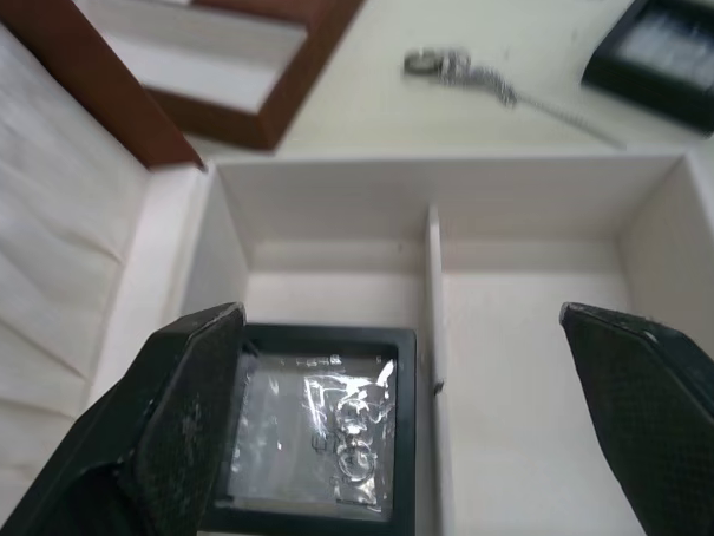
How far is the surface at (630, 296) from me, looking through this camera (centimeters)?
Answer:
Approximately 17.7 centimeters
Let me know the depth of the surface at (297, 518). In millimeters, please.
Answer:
Approximately 140 millimeters
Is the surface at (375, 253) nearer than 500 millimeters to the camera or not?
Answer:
Yes
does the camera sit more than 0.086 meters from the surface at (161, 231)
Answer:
Yes
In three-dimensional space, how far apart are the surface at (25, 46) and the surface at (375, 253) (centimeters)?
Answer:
Approximately 12.8 centimeters
